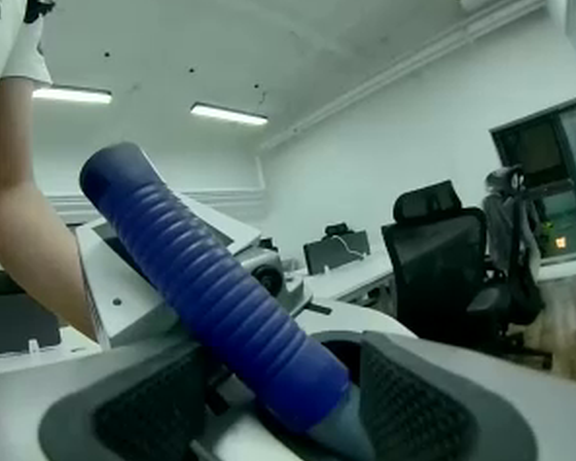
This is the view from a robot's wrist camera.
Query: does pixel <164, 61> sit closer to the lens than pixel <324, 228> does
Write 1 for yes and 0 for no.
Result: 1
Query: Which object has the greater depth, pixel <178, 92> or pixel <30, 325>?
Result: Pixel <178, 92>
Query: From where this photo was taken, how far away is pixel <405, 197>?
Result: Around 4.9 ft
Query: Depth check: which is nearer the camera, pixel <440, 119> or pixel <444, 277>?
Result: Pixel <444, 277>
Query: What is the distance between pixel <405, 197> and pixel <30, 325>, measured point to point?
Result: Around 6.2 ft
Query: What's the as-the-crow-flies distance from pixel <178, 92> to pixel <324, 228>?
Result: Around 10.5 ft
